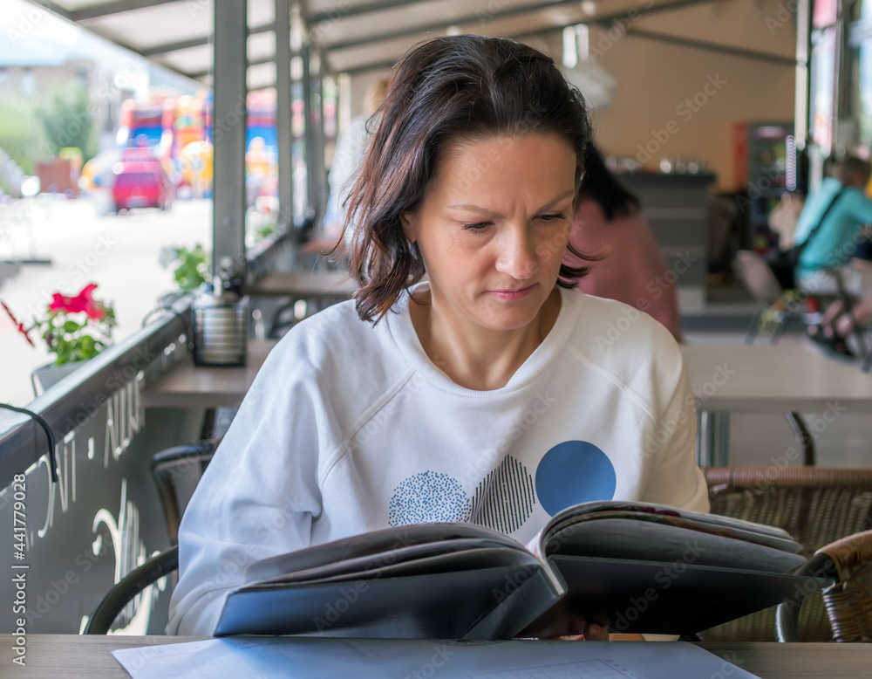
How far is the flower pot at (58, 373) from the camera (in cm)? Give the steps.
Edges: (35, 396), (85, 361)
True span ≈ 11.4 cm
Span in the image = √((85 - 35)² + (396 - 361)²) = 61 px
Focal length ≈ 930 px
Distance from the camera = focal length × true span / span in the image = 930 × 11.4 / 61 = 173.8 cm
